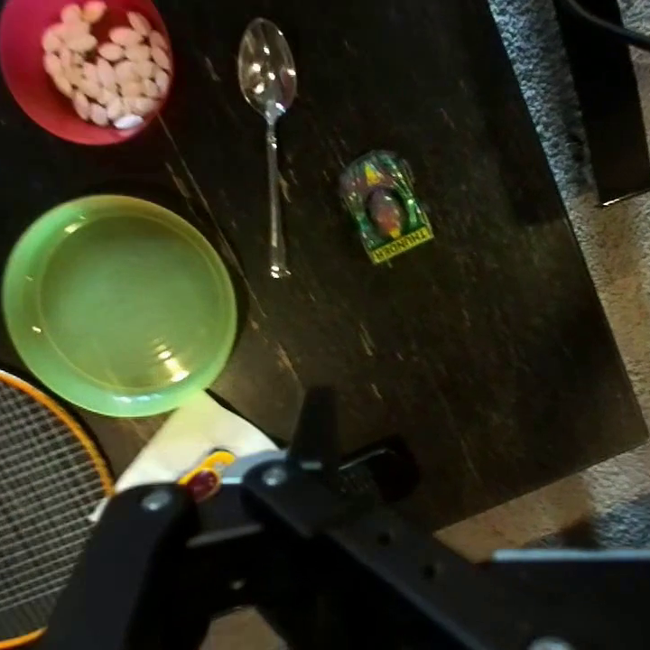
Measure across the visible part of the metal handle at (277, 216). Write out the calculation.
Physical span: about 12.3 cm
Opposite edges: (274, 123), (280, 277)
Span in the image = sqrt((280 - 274)^2 + (277 - 123)^2) = 154 px
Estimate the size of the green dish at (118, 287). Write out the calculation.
Physical span: about 18.7 cm
Opposite edges: (55, 208), (181, 402)
Span in the image = sqrt((181 - 55)^2 + (402 - 208)^2) = 231 px
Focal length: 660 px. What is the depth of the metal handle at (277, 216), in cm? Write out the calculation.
Distance from the camera = focal length * physical span / span in the image = 660 * 12.3 / 154 = 52.7 cm
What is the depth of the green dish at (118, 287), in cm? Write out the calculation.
Distance from the camera = focal length * physical span / span in the image = 660 * 18.7 / 231 = 53.4 cm
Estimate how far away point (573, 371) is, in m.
0.581
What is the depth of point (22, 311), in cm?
55.0
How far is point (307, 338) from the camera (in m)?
0.571
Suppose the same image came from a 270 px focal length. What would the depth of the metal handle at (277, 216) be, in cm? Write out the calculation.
Distance from the camera = focal length * physical span / span in the image = 270 * 12.3 / 154 = 21.6 cm
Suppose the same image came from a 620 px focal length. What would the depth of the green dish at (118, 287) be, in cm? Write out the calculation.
Distance from the camera = focal length * physical span / span in the image = 620 * 18.7 / 231 = 50.2 cm
